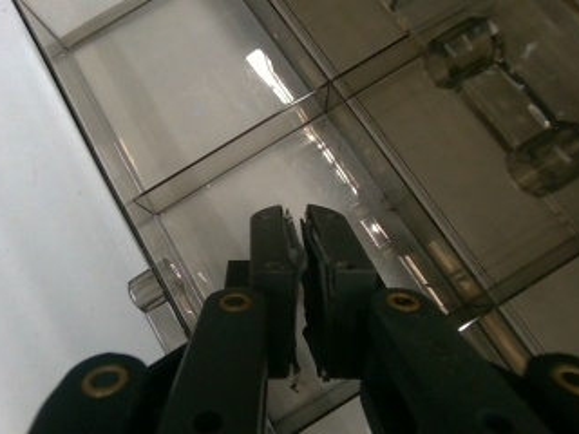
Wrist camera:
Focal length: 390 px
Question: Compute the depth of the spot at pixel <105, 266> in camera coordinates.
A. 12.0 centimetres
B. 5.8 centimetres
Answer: A

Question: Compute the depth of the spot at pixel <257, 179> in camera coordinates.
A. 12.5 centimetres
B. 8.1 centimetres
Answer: A

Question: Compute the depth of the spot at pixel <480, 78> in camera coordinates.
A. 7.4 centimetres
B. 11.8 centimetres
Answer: A

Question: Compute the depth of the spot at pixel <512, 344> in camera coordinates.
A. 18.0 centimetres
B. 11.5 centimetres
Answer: B

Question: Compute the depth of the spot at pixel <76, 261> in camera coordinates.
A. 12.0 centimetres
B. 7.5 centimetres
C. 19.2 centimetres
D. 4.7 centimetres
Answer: A

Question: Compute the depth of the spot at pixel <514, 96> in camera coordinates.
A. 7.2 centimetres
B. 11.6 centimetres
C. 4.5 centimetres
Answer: A

